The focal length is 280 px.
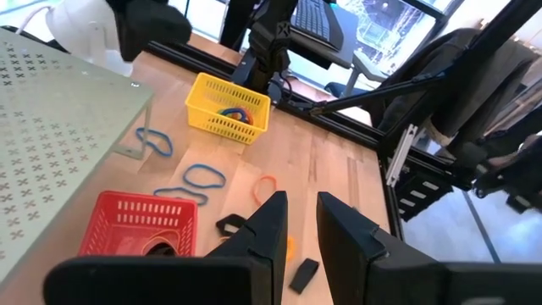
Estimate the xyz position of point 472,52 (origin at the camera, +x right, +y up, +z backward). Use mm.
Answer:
(355, 184, -484)

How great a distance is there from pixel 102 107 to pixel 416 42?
3.407 m

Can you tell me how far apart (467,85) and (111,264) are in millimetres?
1254

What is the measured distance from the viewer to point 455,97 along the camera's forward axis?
1047mm

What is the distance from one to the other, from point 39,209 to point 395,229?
0.552 m

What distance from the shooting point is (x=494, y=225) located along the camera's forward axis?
84.30 inches

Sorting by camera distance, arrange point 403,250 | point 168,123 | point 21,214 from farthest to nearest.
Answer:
point 168,123 → point 21,214 → point 403,250

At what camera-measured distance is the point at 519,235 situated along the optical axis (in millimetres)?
2181

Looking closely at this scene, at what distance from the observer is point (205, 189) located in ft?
1.448

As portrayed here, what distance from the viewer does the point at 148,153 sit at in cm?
44.4

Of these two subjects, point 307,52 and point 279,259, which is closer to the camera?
point 279,259

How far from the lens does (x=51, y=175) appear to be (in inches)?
8.97

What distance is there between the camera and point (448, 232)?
187.3cm

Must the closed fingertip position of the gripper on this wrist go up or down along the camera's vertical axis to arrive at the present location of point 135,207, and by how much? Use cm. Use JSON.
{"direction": "down", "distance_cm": 4.6}

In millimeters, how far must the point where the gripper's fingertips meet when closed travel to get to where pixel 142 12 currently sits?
268

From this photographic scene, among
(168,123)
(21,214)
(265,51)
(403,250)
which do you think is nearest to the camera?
(403,250)

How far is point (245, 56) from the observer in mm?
638

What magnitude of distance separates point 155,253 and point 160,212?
0.053m

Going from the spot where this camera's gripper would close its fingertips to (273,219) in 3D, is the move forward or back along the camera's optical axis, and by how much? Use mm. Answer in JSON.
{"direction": "back", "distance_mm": 31}

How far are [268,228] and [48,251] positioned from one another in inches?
14.17

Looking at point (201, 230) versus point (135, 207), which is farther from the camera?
point (201, 230)

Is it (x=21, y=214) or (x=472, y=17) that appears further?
(x=472, y=17)

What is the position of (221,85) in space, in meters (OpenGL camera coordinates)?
(-0.107, 0.144, -0.562)

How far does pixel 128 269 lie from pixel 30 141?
0.936 ft

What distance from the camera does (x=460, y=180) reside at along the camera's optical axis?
72.4cm

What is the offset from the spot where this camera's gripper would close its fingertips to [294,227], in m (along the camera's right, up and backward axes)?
(0.025, -0.102, -0.350)

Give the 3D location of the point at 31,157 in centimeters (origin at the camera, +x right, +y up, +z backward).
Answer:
(-20.7, -0.2, -23.2)
